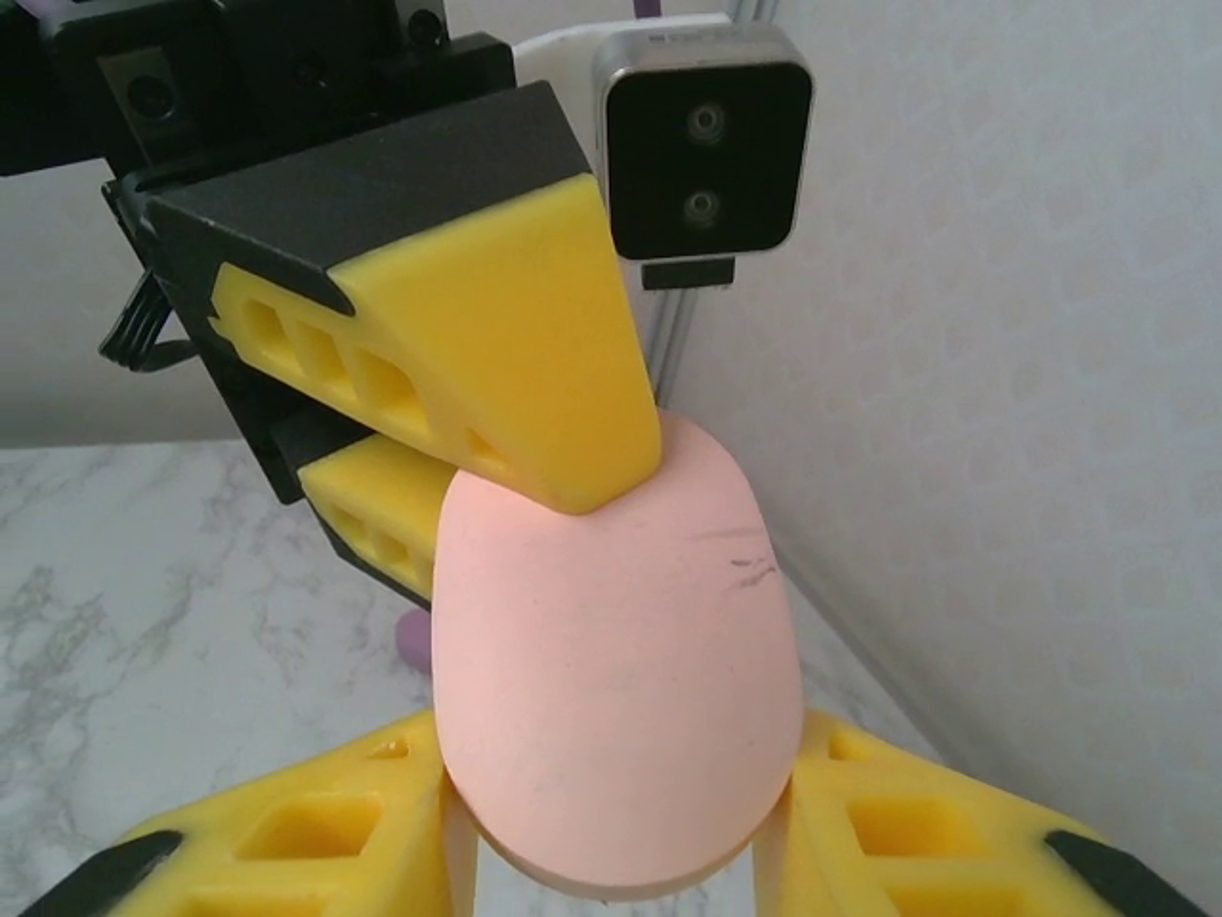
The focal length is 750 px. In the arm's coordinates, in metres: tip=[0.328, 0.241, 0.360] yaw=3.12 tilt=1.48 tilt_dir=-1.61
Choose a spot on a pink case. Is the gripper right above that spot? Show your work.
Pink case: at (611, 629)
Where the gripper would land: (621, 742)
Error right in the image ≈ -0.006 m
Error up in the image ≈ -0.001 m
Image right, in the arm's axes = (cos(yaw), sin(yaw)) = (cos(3.12), sin(3.12)) = (-1.000, 0.022)
Image up, in the arm's axes = (-sin(yaw), cos(yaw)) = (-0.022, -1.000)
Move = error right × image right + error up × image up = -0.006 × (-1.000, 0.022) + (-0.001) × (-0.022, -1.000) = (0.006, 0.001) m
Goal = tip + move = (0.328, 0.241) + (0.006, 0.001) = (0.334, 0.242) m
Distance to move = √(0.006² + 0.001²) = 0.006 m
Lined up (within 0.02 m)? 0.006 < 0.02, so yes
